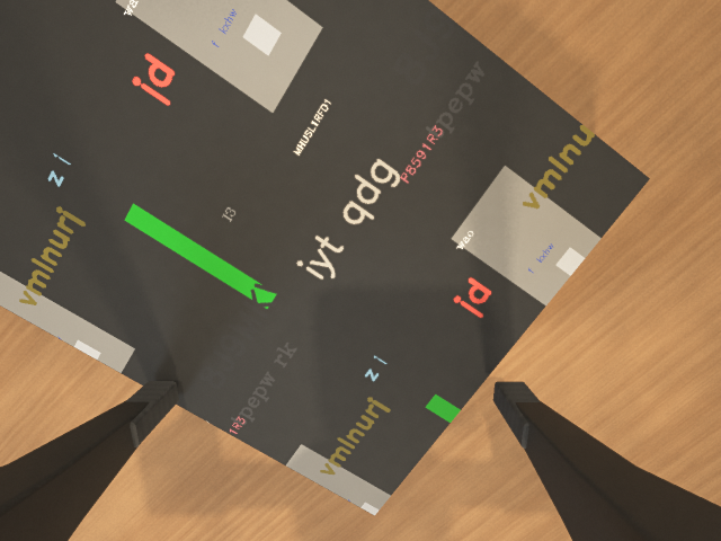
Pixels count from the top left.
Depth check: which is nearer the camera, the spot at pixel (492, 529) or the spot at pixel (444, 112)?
The spot at pixel (444, 112)

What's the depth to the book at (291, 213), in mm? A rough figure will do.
100 millimetres

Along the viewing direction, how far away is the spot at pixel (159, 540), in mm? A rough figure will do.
148 millimetres

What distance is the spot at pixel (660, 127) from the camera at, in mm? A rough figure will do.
115 millimetres

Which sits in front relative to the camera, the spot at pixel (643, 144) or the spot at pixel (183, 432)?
The spot at pixel (643, 144)

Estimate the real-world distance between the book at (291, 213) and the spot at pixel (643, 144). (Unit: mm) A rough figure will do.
128 millimetres

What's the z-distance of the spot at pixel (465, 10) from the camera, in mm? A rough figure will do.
107 millimetres

